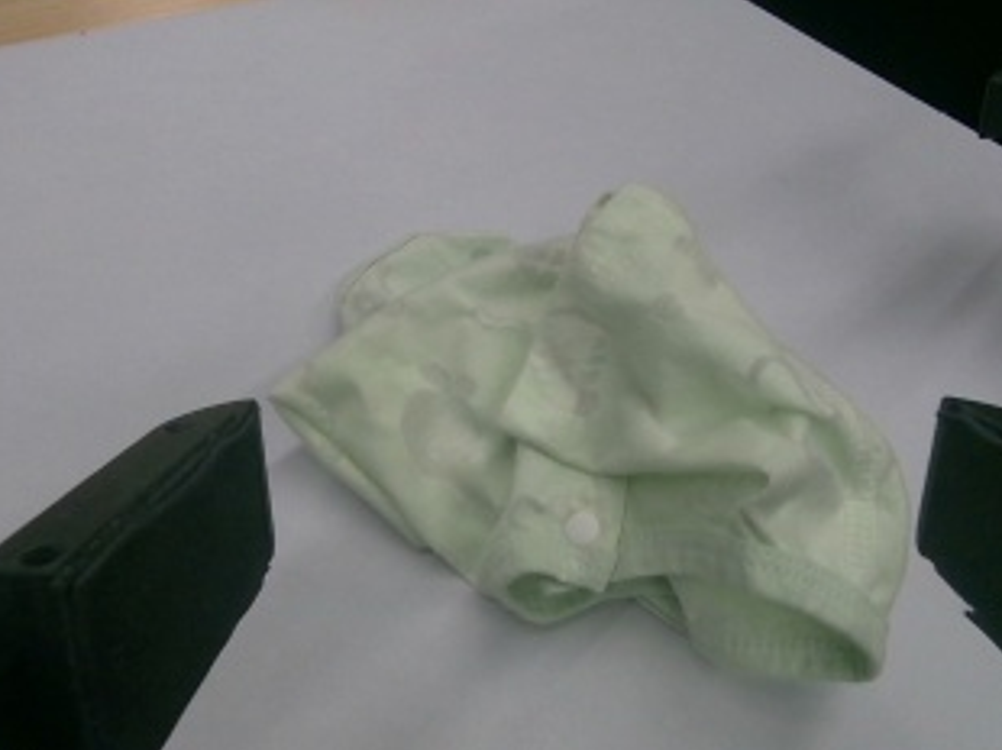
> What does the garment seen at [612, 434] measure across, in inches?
3.9
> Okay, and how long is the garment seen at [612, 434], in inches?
7.7
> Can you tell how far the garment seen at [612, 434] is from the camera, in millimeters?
187
